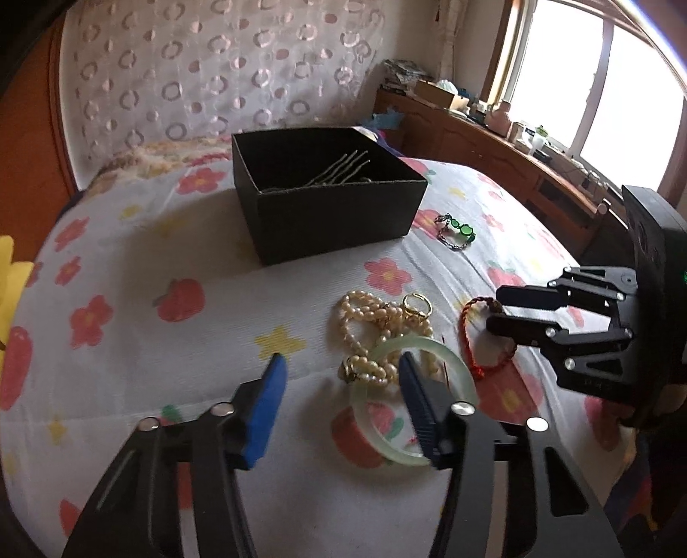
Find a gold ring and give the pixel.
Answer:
(417, 305)

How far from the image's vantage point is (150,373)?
0.112 meters

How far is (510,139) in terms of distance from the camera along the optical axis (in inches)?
46.90

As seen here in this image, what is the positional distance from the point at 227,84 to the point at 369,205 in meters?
1.923

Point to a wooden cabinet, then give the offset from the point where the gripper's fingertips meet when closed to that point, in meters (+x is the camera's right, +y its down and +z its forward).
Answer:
(494, 150), offset (0.821, -0.802, 0.984)

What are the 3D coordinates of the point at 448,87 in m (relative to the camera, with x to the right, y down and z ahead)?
(0.691, -1.348, 1.253)

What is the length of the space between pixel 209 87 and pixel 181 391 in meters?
1.992

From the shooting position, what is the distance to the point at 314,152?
24.0 cm

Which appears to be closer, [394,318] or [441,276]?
[394,318]

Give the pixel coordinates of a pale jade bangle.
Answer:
(455, 365)

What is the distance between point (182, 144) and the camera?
0.932 meters

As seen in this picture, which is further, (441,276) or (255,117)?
(255,117)

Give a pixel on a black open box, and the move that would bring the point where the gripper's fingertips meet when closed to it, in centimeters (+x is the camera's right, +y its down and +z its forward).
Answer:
(331, 215), offset (-0.8, -8.4, 3.5)

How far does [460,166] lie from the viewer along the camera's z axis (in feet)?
1.325

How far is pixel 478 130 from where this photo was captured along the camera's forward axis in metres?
1.152

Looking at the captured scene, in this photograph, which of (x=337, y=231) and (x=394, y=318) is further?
(x=337, y=231)

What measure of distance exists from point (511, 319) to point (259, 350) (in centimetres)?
16.0

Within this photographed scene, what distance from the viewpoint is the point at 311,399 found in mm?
123

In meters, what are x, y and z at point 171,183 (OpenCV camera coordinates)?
(-0.193, -0.121, 0.232)

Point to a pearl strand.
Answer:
[365,318]

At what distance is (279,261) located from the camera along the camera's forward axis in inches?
6.98

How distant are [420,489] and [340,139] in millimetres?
296
